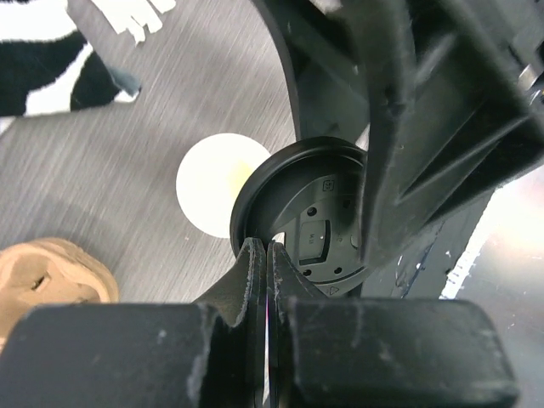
From where the picture was taken, pixel x=320, y=86 is about 15.8 cm away.
Between pixel x=230, y=118 and pixel x=87, y=63, the lens is nearest to pixel x=87, y=63.
Pixel x=379, y=92 lies at roughly 9.3 cm from the camera.
The distance from the camera to pixel x=391, y=19 is 7.0 cm.
In the depth comparison of pixel x=178, y=299 and pixel x=32, y=286, the closer one is pixel x=32, y=286.
The real-world distance between pixel x=230, y=118 and pixel x=178, y=299 is approximately 21.2 cm.
The estimated distance from pixel x=87, y=63 to pixel x=379, y=92 is 31.8 cm.
The actual distance between pixel x=391, y=19 and pixel x=32, y=286 is close to 37.5 cm.
